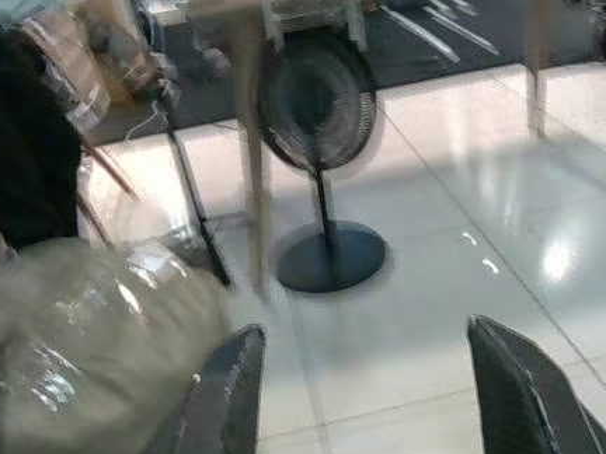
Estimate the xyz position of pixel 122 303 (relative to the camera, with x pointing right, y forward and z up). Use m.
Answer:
(-0.279, 0.893, -0.120)

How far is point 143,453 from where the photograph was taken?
0.074 metres

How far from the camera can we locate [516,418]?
0.078 m

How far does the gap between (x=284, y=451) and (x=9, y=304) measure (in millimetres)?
519

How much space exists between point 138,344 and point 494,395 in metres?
0.810

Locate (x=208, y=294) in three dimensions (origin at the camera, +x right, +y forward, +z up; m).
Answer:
(-0.156, 0.952, -0.114)

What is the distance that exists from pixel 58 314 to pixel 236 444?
33.32 inches

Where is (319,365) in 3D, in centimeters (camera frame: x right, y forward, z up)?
(3.4, 118.1, -28.9)

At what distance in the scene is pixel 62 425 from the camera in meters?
0.719

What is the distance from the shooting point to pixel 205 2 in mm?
1055

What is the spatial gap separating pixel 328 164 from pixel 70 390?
2.362 ft

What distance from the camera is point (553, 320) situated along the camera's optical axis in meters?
1.193

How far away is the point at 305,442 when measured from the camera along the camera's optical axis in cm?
102.0

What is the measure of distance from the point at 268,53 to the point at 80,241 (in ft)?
1.758

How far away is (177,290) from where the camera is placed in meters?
0.942

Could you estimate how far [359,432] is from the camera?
1.020 metres

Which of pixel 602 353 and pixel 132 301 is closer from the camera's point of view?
pixel 132 301

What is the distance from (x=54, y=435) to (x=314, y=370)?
1.883ft

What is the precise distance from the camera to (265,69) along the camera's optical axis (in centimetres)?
122.5
